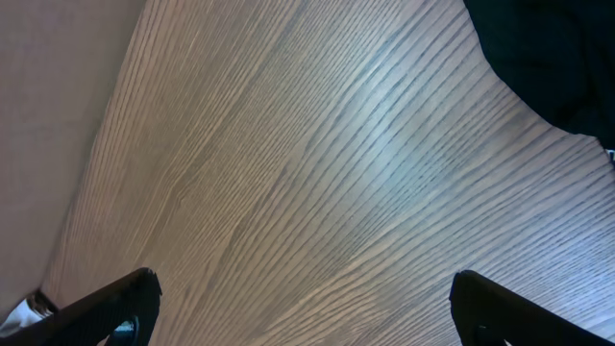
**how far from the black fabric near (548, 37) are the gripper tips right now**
24.6 centimeters.

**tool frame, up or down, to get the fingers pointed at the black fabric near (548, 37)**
Up.

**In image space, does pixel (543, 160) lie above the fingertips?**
Yes.

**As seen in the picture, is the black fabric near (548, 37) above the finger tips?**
Yes.

